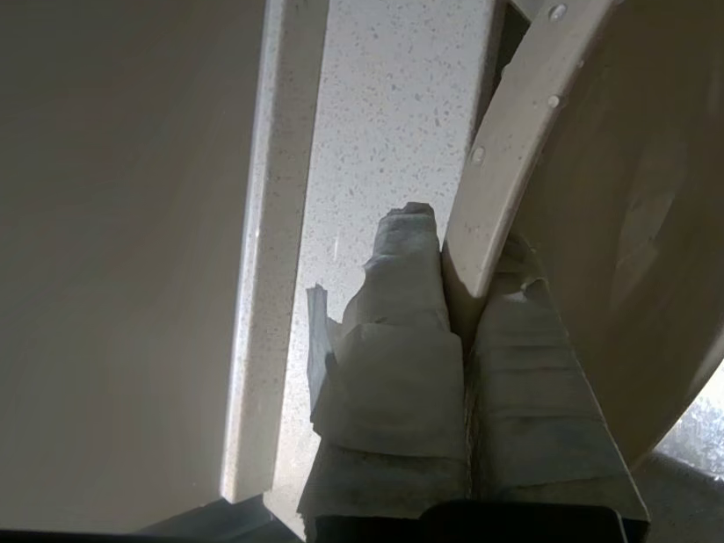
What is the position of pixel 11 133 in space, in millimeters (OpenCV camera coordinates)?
(-186, -74, 311)

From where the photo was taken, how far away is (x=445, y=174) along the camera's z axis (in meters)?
0.317

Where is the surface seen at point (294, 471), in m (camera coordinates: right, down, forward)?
(-0.050, 0.149, 0.430)

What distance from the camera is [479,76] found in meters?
0.302

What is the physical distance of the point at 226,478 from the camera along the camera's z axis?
44.5cm

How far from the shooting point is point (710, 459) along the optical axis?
433mm

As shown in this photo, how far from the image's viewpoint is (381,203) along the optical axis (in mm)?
349

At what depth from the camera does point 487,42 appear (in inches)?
11.78

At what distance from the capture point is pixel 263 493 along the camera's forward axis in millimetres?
453

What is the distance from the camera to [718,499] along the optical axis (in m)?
0.420

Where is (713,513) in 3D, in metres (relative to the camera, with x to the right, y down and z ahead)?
(0.266, 0.183, 0.413)

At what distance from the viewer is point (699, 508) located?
16.55 inches
